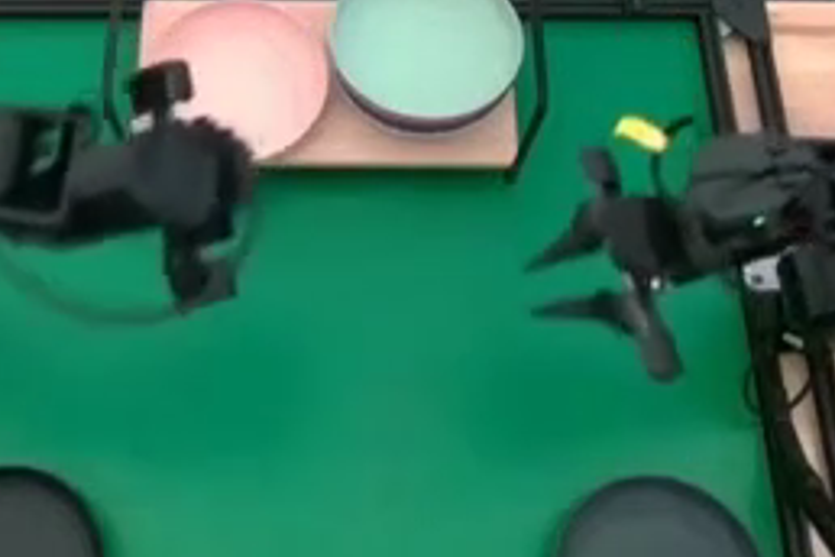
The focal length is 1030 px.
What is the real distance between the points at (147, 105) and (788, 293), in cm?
59.7
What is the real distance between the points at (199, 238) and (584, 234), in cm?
28.9
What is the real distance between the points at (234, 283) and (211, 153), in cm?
10.9
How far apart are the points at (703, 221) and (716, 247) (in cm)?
2.0
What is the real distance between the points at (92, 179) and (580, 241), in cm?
37.8
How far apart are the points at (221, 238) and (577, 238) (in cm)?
27.0
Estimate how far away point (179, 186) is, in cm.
63.4
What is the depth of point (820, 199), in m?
0.69
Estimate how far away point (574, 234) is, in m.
0.79
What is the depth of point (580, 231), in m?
0.78
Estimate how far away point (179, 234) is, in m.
0.77
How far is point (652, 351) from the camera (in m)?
0.72
